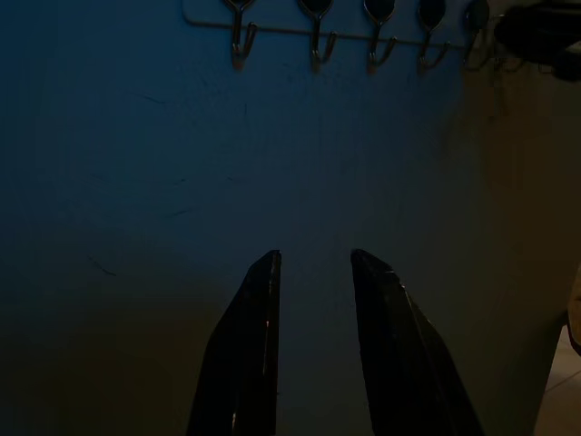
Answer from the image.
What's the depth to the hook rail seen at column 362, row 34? 220 millimeters
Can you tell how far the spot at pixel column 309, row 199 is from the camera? 237 millimeters
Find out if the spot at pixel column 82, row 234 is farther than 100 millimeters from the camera yep
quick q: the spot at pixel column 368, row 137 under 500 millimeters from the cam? yep
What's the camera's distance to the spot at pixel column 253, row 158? 211 millimeters
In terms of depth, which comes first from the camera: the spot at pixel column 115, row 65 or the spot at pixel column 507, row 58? the spot at pixel column 115, row 65
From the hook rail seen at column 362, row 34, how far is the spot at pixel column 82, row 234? 194 millimeters
